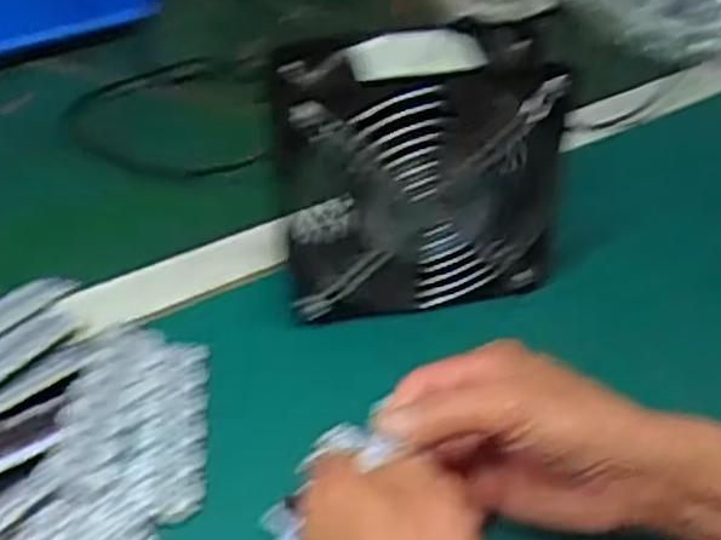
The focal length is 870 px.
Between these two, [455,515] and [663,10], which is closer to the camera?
[455,515]

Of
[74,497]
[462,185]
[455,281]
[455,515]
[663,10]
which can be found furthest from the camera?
[663,10]

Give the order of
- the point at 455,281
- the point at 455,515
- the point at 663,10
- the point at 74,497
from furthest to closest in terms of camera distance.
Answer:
the point at 663,10 → the point at 455,281 → the point at 74,497 → the point at 455,515

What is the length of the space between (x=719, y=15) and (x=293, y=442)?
486 millimetres

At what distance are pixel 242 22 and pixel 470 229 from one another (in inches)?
14.89

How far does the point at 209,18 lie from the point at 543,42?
0.393 meters

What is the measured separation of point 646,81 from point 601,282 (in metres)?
0.246

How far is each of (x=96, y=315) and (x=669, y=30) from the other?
507 millimetres

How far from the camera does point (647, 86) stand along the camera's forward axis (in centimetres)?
68.4

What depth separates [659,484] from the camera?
336 millimetres

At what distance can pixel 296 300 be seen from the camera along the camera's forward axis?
1.565ft

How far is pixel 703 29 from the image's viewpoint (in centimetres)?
69.7

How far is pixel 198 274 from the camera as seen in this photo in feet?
1.690

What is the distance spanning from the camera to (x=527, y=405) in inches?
13.17

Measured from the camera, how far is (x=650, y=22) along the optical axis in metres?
0.715

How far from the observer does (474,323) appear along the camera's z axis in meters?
0.508

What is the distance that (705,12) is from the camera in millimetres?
701

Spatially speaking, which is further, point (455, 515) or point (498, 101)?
point (498, 101)

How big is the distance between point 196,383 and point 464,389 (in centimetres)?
16.4

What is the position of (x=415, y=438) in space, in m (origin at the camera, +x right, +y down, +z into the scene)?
(0.021, 0.066, 0.338)

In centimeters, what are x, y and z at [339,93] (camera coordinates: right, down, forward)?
(-0.9, -8.0, 39.4)

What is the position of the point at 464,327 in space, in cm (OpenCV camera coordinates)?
(6.1, 3.4, 50.8)

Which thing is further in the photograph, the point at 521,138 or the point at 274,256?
the point at 274,256
